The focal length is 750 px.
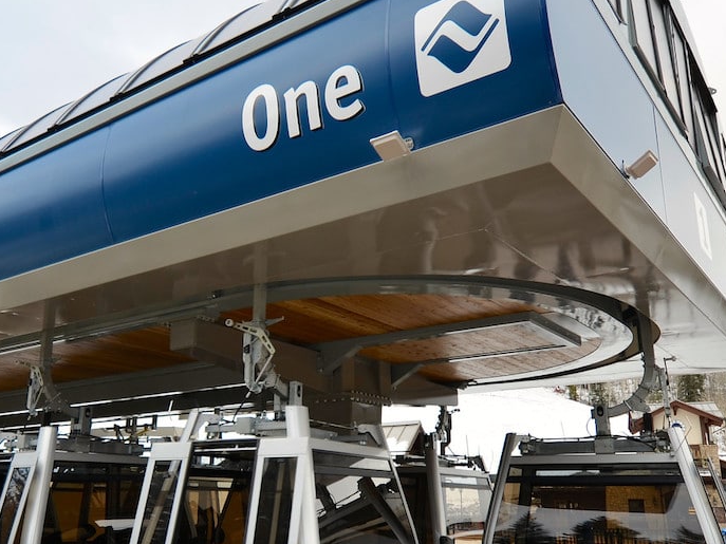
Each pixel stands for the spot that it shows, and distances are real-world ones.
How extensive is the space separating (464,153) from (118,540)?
198 inches

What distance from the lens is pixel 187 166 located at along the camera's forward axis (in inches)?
179

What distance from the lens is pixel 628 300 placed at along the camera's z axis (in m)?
6.01

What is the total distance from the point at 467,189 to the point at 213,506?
369 cm

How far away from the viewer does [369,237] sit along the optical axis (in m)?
4.63

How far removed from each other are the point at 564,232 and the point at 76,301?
3916mm

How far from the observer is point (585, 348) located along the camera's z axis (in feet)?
27.4

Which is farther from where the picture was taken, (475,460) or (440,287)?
(475,460)

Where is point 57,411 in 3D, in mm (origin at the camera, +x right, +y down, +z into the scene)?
(-3254, 1480, 7543)

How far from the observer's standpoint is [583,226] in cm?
436

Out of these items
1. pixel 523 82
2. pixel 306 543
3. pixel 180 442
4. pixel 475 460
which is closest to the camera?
pixel 523 82

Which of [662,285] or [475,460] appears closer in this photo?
[662,285]

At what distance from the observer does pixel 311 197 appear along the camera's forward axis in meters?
4.11

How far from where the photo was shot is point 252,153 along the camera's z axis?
168 inches

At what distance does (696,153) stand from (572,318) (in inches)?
67.4

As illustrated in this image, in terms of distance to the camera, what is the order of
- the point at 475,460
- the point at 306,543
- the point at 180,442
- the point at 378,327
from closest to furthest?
the point at 306,543 → the point at 180,442 → the point at 378,327 → the point at 475,460

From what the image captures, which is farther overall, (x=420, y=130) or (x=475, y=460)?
(x=475, y=460)

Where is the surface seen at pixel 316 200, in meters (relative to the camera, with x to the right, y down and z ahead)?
(-0.27, -0.38, 4.11)

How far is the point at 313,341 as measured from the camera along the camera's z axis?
8239mm

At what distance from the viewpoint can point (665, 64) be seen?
5733 millimetres

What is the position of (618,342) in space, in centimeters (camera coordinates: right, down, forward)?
(257, 75, 792)

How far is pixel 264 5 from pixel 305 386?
425cm

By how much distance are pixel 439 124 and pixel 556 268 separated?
201 cm
